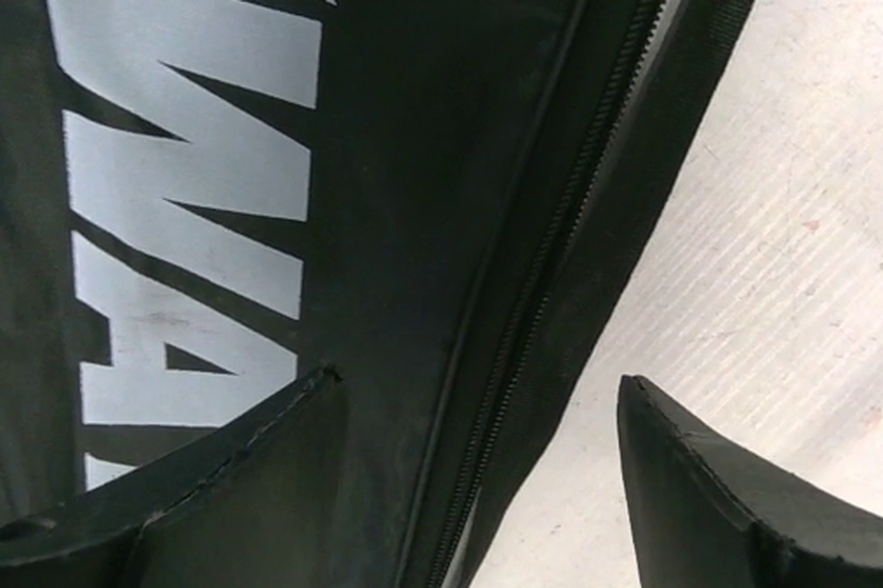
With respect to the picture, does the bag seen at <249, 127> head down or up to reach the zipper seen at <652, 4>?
up
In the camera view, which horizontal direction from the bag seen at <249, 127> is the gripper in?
right
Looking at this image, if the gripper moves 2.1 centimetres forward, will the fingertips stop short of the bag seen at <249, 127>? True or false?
true
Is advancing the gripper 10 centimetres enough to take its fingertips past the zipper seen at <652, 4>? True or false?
true
